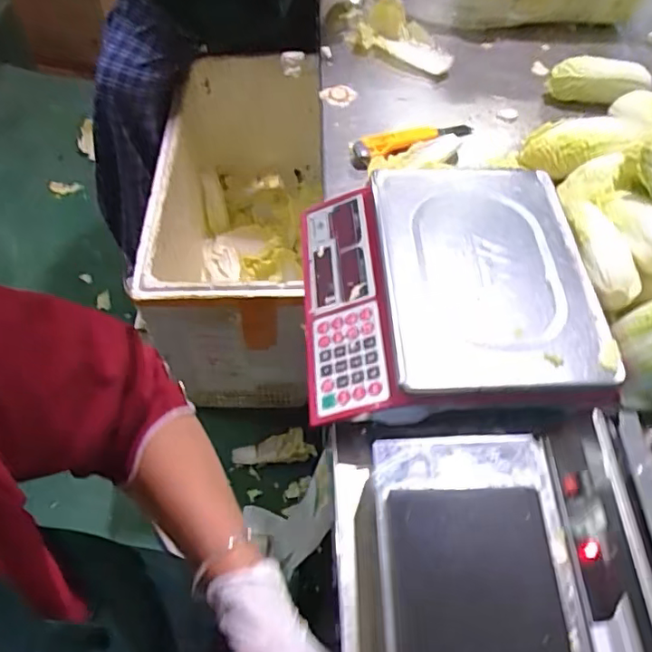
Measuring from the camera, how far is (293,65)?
50.51 inches

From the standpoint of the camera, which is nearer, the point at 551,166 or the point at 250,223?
the point at 551,166

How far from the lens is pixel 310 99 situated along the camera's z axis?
1315 mm

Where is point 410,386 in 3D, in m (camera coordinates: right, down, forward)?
(0.080, 0.057, 0.536)

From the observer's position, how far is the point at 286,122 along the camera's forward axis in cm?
136.7

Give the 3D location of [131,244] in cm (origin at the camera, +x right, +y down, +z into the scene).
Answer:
(-44.0, -18.6, 128.9)

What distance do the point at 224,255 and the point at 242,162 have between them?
0.281 m

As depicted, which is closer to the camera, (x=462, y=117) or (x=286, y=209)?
(x=462, y=117)

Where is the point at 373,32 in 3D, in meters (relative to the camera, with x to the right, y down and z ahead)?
(0.085, -0.526, 1.019)

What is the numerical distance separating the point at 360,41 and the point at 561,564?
2.996 ft

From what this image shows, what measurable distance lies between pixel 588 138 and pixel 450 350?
44.7cm

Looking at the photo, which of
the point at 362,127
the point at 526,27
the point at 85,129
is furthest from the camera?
the point at 85,129

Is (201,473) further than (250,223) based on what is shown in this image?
No

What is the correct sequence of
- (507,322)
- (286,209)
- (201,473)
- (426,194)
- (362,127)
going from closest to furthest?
(201,473), (507,322), (426,194), (362,127), (286,209)

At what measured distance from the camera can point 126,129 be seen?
108.5 cm

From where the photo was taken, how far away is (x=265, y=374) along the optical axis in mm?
1115

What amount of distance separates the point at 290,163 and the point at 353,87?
49.4cm

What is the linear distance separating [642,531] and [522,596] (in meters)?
0.102

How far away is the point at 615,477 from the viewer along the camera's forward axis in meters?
0.437

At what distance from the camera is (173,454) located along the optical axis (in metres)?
0.396

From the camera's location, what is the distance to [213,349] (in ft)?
3.403

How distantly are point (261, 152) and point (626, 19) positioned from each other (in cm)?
82.4

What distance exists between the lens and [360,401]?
572 mm
